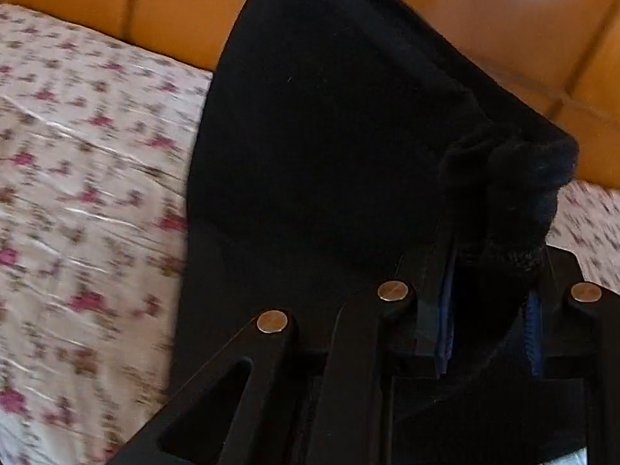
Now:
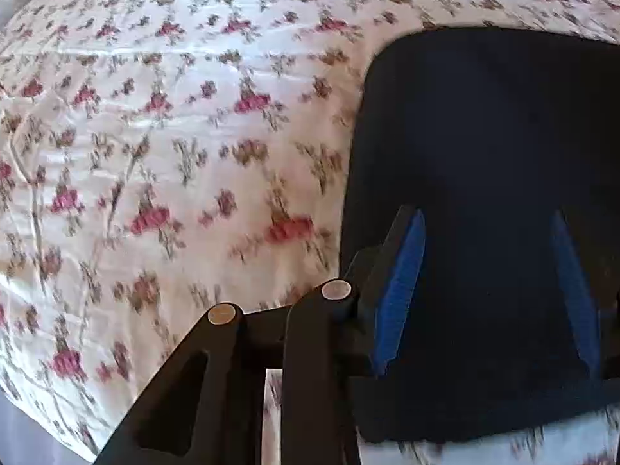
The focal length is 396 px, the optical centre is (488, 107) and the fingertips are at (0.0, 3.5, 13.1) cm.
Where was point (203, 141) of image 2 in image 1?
[130, 245]
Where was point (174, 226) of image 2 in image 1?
[109, 313]
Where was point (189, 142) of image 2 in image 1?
[118, 243]
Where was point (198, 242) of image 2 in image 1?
[131, 332]
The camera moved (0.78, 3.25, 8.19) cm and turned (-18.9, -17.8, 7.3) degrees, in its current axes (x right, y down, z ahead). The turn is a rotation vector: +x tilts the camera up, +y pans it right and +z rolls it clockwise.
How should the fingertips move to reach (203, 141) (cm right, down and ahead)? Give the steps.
Same point in image 1: (130, 245)
Lens distortion: too large to triangulate
Depth ~ 22.7 cm
Right of the camera ~ -20.3 cm
Down from the camera ~ 2.4 cm
Offset = (right, down, depth) - fingertips = (-20.3, 2.4, 22.7) - (0.0, 3.5, 13.1) = (-20.3, -1.1, 9.6) cm
Between the fingers? no
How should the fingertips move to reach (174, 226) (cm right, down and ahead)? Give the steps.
Same point in image 1: (109, 313)
Lens distortion: too large to triangulate
Depth ~ 17.6 cm
Right of the camera ~ -19.1 cm
Down from the camera ~ 7.2 cm
Offset = (right, down, depth) - fingertips = (-19.1, 7.2, 17.6) - (0.0, 3.5, 13.1) = (-19.1, 3.7, 4.5) cm
Between the fingers? no
